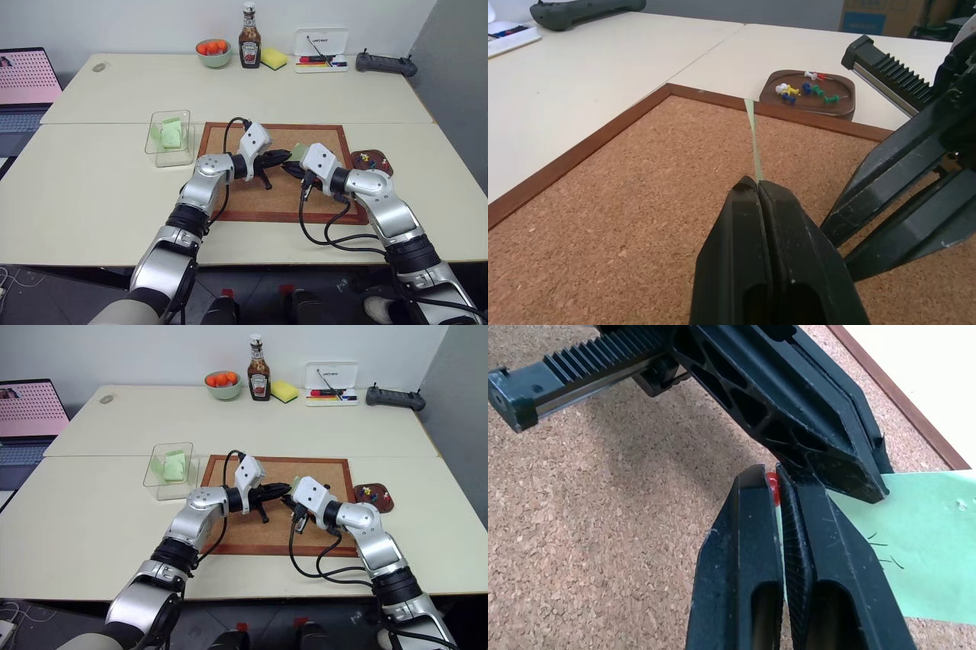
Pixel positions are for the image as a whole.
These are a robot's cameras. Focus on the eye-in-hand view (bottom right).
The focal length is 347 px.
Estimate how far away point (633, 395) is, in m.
0.18
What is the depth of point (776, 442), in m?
0.10
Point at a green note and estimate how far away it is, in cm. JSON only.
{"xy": [926, 550], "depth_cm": 9.8}
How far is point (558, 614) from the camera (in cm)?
10.9
